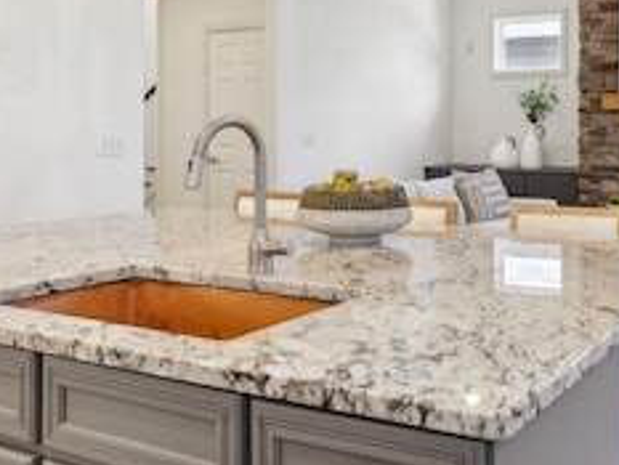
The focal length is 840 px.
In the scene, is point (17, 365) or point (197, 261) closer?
point (17, 365)

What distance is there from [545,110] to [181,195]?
3.34 meters

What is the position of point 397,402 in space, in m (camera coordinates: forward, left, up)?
(1.01, -0.11, -0.20)

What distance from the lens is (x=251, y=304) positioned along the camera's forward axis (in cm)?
184

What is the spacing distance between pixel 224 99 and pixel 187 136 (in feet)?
1.52

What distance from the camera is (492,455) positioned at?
1006mm

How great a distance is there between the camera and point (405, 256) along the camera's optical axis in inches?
79.3

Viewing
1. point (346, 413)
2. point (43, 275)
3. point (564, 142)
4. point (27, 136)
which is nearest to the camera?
point (346, 413)

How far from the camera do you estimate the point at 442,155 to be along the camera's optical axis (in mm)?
8315

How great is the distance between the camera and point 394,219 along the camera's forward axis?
2.12 m

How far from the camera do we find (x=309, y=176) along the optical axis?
6572mm

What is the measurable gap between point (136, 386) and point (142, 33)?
3.55 meters

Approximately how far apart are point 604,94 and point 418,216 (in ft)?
15.5

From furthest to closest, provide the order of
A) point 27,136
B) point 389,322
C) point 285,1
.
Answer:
point 285,1 > point 27,136 > point 389,322

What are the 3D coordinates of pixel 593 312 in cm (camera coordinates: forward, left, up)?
(137, -48, -14)

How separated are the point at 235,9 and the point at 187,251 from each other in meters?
4.63

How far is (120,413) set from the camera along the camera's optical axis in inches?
54.1

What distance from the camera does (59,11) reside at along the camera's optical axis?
4223mm

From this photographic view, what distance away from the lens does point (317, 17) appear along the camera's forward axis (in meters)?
6.53

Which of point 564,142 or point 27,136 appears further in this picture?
point 564,142

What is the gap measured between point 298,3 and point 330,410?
557cm

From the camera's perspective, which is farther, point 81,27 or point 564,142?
point 564,142

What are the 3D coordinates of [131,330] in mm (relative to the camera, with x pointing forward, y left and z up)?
(1441, 269, -148)
